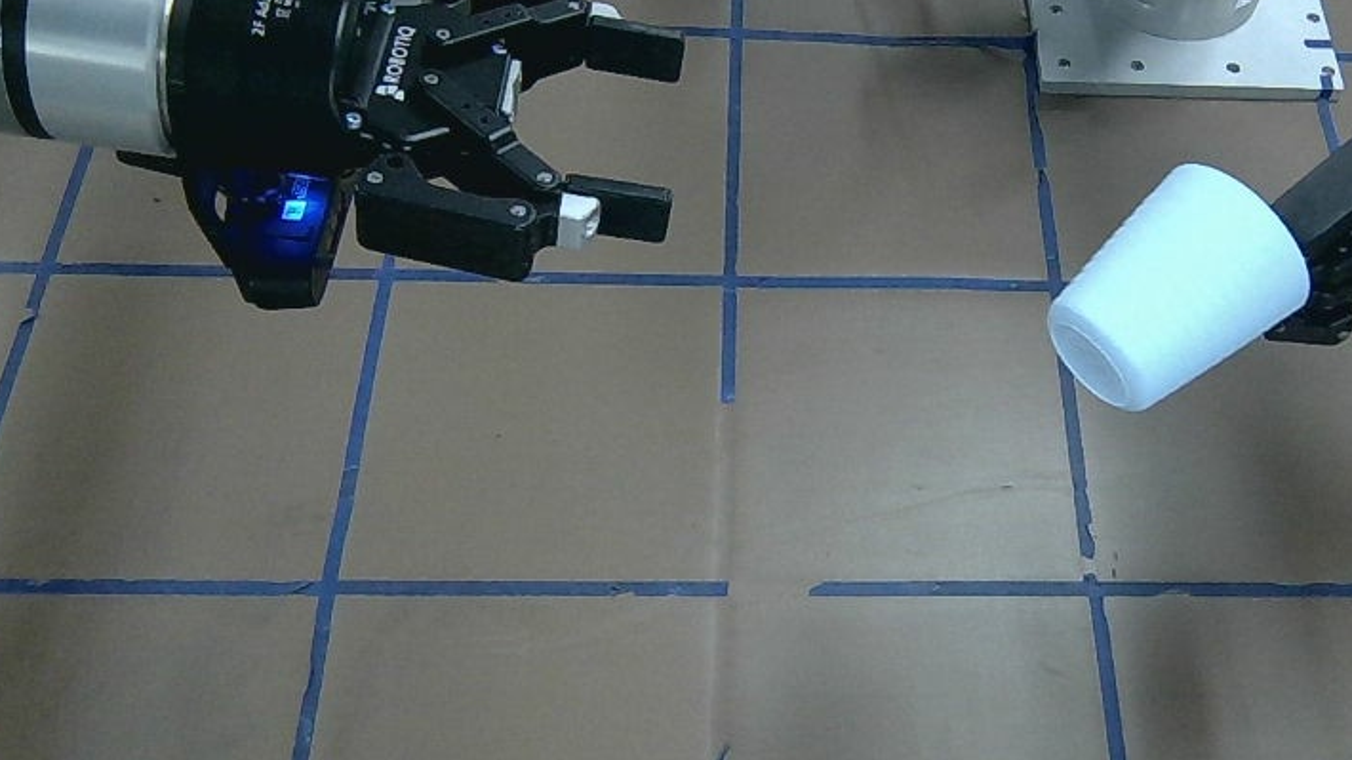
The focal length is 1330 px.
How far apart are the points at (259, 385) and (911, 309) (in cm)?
45.5
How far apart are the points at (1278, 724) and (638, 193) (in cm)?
57.1
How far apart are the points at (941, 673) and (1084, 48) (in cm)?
54.2
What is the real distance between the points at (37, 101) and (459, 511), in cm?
46.1
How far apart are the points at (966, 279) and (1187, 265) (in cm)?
46.2
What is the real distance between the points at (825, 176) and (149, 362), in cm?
50.0
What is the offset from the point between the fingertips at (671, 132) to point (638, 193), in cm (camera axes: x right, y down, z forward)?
-0.7, 2.9, -3.9
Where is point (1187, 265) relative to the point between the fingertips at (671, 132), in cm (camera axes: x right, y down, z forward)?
20.1, 4.9, 1.7
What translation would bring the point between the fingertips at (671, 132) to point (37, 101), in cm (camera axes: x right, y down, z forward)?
-20.5, 0.2, -6.1
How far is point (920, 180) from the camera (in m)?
1.028
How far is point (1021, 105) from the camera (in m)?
1.061
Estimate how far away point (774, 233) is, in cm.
99.1
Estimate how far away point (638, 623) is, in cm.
83.7
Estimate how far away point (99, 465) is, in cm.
87.3
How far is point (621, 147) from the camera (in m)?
1.031
